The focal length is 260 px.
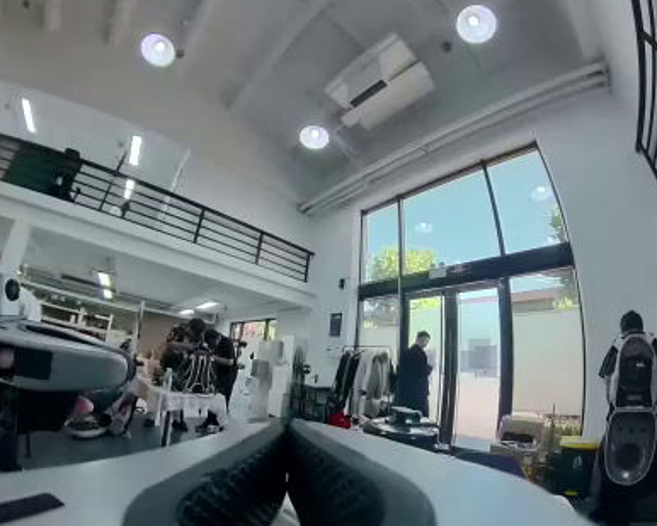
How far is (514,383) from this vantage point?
340.3cm

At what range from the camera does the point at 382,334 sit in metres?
5.572

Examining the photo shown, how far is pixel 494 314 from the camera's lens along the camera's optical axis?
4026 millimetres

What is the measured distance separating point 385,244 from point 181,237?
4.766 meters

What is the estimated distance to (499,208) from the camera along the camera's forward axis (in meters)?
4.580

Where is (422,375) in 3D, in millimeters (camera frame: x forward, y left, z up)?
(4342, -1762, -1980)

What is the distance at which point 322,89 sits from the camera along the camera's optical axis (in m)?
5.440

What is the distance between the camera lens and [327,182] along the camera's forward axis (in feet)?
25.434

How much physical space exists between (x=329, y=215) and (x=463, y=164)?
383.0 cm

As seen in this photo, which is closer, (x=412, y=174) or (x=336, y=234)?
(x=412, y=174)

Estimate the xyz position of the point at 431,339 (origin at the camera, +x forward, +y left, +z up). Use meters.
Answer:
(4.684, -1.987, -1.407)

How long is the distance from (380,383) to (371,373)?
0.245 metres

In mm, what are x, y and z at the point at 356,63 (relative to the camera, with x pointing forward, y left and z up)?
(4307, -625, 3708)

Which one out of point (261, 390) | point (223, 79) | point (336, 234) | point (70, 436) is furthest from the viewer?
point (336, 234)

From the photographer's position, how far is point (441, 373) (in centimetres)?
429.2

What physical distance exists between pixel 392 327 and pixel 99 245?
6.327 metres

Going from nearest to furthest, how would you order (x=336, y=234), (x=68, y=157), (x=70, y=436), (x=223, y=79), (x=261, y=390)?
1. (x=70, y=436)
2. (x=68, y=157)
3. (x=223, y=79)
4. (x=261, y=390)
5. (x=336, y=234)

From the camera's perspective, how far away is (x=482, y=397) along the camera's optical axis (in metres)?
3.659

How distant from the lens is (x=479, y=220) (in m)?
4.839

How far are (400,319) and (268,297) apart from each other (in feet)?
10.620

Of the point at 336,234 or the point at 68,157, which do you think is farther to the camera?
the point at 336,234

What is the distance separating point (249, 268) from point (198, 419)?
11.510ft
